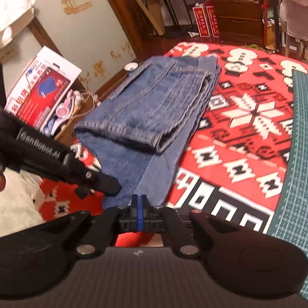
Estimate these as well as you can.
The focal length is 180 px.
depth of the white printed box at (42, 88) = 100.7 cm
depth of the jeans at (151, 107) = 23.6 cm
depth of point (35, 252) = 4.1 cm
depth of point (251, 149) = 20.1 cm
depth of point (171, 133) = 20.4 cm
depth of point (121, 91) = 27.8 cm
